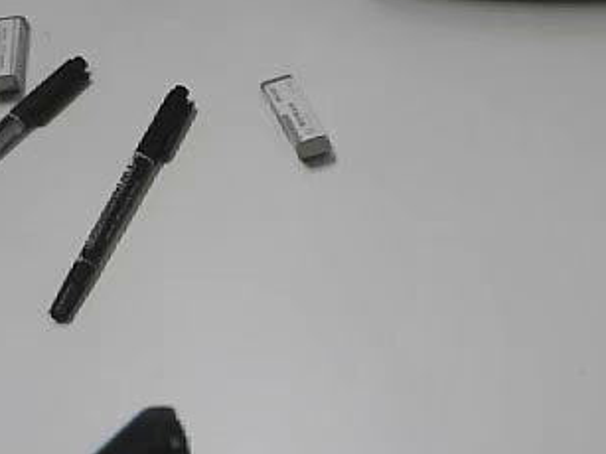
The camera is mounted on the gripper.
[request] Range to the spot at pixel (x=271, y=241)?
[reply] around 435 mm
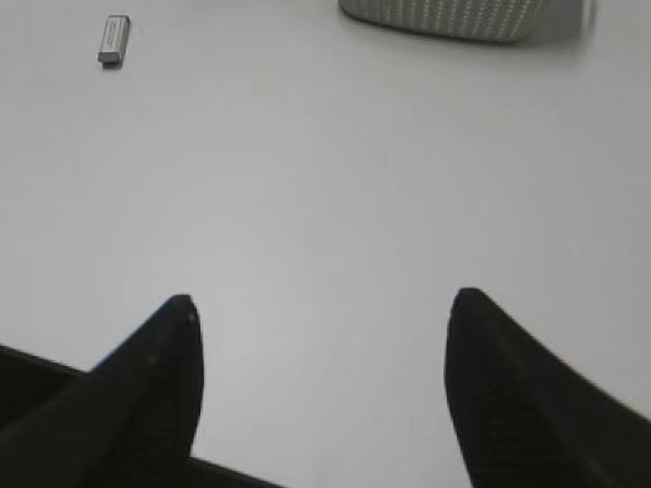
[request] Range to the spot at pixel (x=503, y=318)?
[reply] around 106 mm
